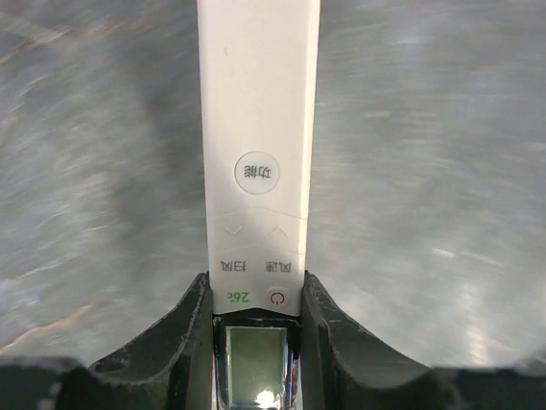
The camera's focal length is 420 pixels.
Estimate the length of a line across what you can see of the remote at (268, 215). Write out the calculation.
Actual size ≈ 2.8 cm
Edge pixels: (206, 215), (307, 215)
Apparent size = 307 − 206 = 101 px
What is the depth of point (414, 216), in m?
0.232
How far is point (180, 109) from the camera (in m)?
0.181
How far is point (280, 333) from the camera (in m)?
0.126
